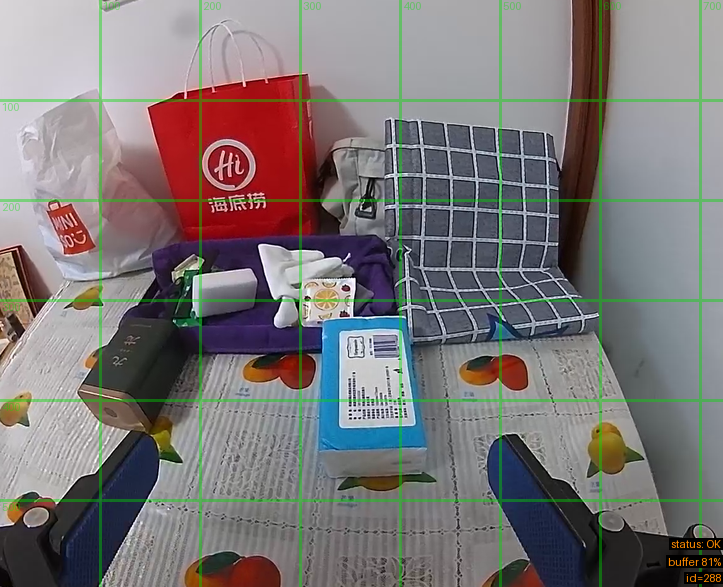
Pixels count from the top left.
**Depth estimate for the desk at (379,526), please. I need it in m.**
roughly 0.288 metres

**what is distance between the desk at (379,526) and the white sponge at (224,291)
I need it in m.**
roughly 0.333 metres

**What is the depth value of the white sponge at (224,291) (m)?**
roughly 0.472 metres

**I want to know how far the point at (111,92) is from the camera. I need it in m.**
roughly 0.544 metres

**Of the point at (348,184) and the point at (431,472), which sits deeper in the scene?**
the point at (348,184)

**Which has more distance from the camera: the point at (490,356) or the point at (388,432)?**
the point at (490,356)

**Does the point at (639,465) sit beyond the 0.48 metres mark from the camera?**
no

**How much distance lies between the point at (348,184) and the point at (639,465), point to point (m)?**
roughly 0.550 metres

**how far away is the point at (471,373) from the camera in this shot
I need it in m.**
roughly 0.420 metres

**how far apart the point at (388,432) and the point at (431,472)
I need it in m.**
roughly 0.072 metres

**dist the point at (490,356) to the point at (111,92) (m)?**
roughly 0.768 metres

